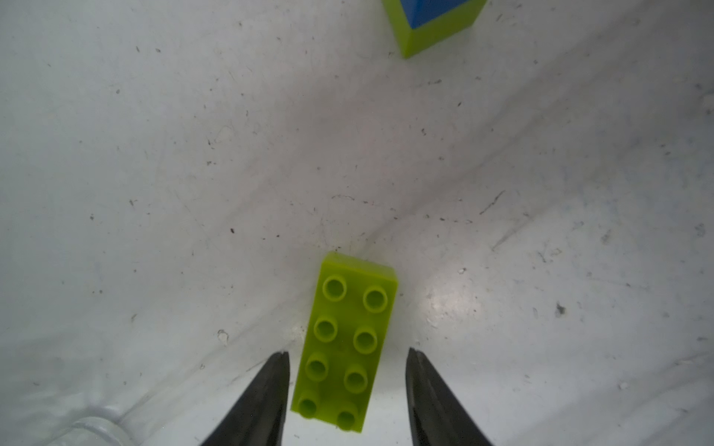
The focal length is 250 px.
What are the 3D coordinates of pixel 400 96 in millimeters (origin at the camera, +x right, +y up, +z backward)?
(23, 51, -108)

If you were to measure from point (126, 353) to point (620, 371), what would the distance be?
23.9 centimetres

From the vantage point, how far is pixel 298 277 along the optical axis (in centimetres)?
12.0

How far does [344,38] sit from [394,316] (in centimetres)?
11.8

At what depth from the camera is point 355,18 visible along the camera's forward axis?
4.20 inches

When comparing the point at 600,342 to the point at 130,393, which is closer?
the point at 600,342

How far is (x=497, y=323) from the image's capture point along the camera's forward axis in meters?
0.11

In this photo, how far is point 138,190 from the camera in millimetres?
124

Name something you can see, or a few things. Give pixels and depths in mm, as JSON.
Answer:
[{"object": "lime brick", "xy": [347, 309], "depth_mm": 96}]

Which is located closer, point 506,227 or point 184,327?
point 506,227

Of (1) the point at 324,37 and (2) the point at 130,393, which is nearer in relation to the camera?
(1) the point at 324,37

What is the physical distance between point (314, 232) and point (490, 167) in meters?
0.08

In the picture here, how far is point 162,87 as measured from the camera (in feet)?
0.39

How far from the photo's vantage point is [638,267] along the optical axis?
4.11 inches

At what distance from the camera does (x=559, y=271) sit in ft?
0.35

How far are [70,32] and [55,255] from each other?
0.10m

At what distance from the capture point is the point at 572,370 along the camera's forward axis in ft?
0.36

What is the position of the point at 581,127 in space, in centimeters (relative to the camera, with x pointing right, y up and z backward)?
(9.6, 3.6, -10.2)
